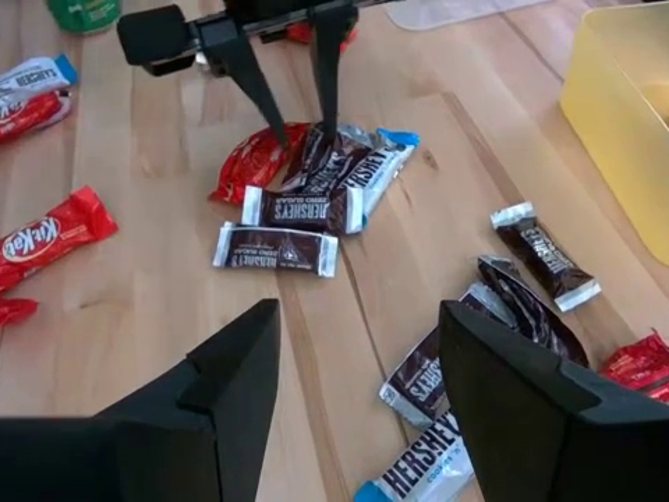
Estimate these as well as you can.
the depth at the spot at (300, 451)?
226 mm.

Find the distance between the spot at (416, 359) and the camera.
239 mm.

Check: the spot at (289, 361) nearer than 200 mm to camera?
No.

What's the depth of the spot at (657, 414) in this frame?
60 mm.

What distance is the spot at (36, 278) from the camera at?
283 mm.

I need the actual distance from the spot at (619, 175) to the spot at (416, 359), not the on-screen one.
190 mm.

